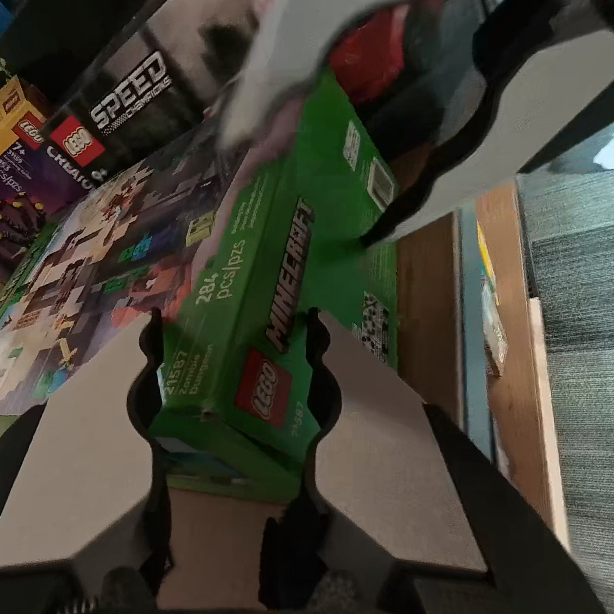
The segment joining the surface at [434, 401] and the green toy-brick box located at [254, 271] has a length of 96 mm.
From the camera, the surface at [582, 320] is more distant than the surface at [391, 358] by 1213 mm.
The green toy-brick box located at [254, 271] sits 137 mm from the camera.
The camera is separated from the surface at [525, 162] by 159 mm.
The Euclidean distance from the surface at [582, 320] to the surface at [391, 358] measures 1436 mm.
